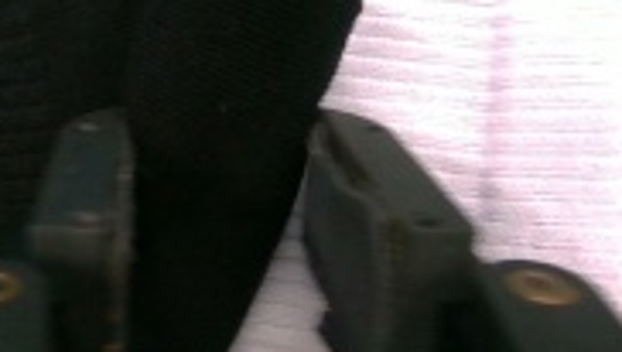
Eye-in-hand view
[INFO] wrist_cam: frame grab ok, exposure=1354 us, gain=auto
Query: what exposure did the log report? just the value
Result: 1354 us
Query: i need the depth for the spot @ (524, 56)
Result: 11.6 centimetres
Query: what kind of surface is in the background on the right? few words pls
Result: Pale pinkish-white, ribbed surface
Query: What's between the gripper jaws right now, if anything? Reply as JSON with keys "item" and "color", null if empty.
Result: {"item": "fabric", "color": "black"}
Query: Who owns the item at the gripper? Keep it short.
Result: Can't tell from the photo
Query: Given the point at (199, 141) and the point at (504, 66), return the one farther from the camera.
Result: The point at (504, 66)
